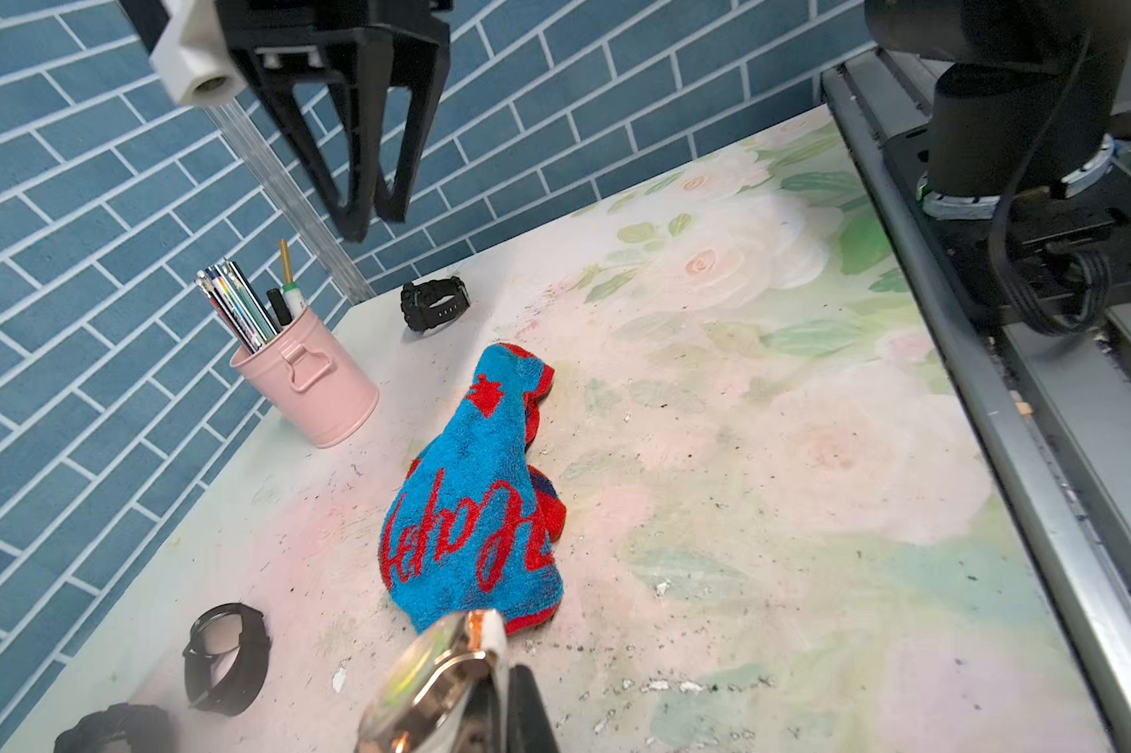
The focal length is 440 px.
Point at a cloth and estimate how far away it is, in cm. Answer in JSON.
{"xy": [475, 521], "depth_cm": 20.7}
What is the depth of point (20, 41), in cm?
49.5
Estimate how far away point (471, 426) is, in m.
0.250
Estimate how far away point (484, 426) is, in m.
0.247
